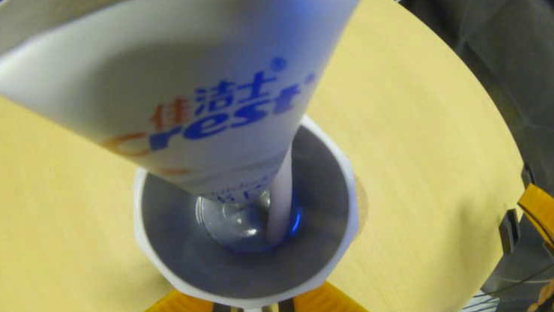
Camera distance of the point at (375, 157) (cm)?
27.4
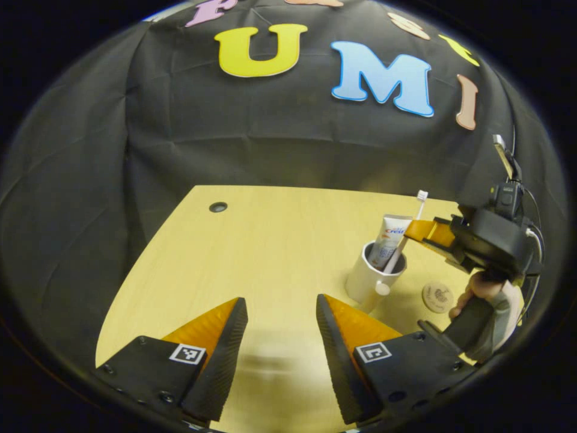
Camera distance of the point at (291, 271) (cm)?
39.6
